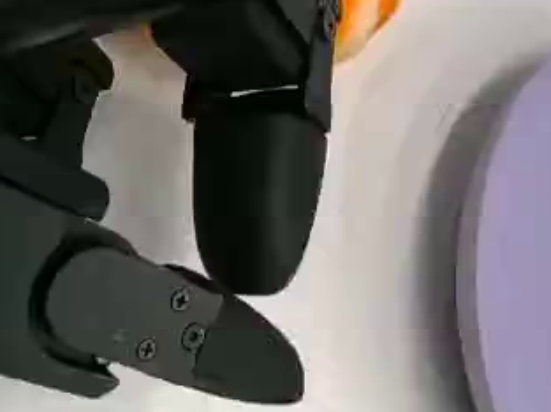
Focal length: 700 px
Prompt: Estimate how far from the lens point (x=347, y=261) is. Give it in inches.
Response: About 8.7 in

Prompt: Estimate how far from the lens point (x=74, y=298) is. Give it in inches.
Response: About 3.6 in

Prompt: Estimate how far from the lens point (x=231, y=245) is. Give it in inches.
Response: About 5.3 in

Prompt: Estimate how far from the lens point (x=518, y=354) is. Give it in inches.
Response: About 9.6 in

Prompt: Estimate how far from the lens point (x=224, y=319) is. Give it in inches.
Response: About 4.4 in

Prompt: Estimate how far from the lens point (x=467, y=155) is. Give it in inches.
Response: About 9.8 in

